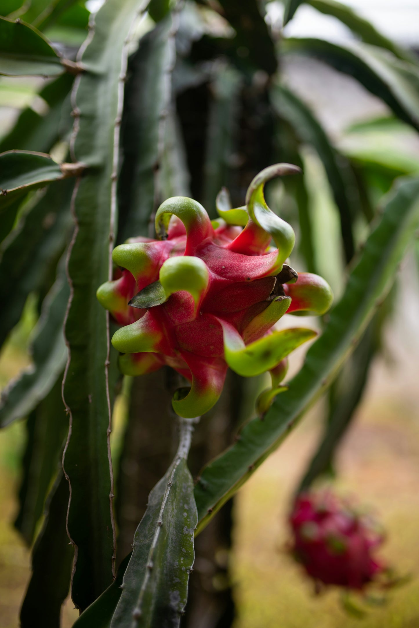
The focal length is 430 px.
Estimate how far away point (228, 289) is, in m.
0.299
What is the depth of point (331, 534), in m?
0.863
